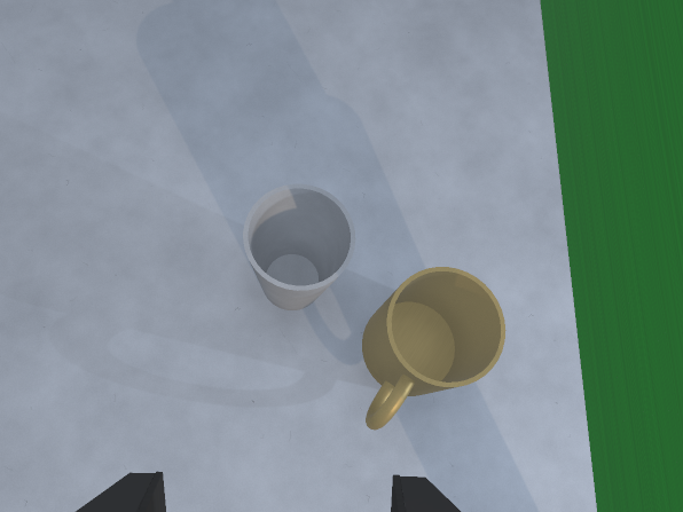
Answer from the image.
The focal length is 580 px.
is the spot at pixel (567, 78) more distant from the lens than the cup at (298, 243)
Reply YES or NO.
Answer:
YES
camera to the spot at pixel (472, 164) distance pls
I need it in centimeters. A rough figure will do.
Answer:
51 centimeters
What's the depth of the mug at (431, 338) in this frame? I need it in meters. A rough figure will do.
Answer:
0.45 meters
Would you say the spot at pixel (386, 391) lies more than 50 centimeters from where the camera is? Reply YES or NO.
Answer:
NO
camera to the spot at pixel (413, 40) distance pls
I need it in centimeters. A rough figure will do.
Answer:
54 centimeters
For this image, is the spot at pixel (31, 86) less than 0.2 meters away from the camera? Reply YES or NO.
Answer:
NO
